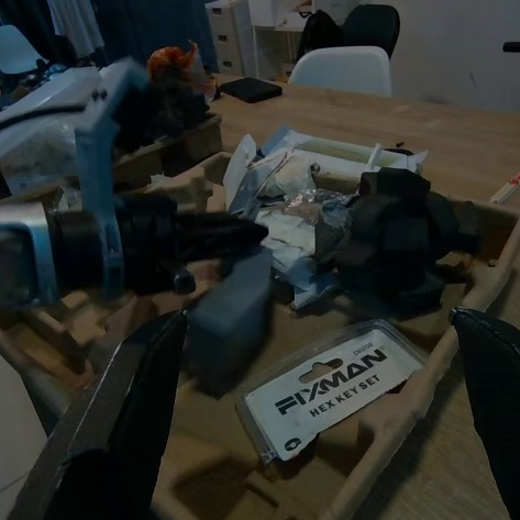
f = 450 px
1. Quick check: width of the grey block? Answer in a sentence.
Measured across, the grey block comes to 52 mm.
2. Looking at this picture, how long is the grey block? Answer in a sentence.
The true length of the grey block, not its pixel size, is 102 mm.
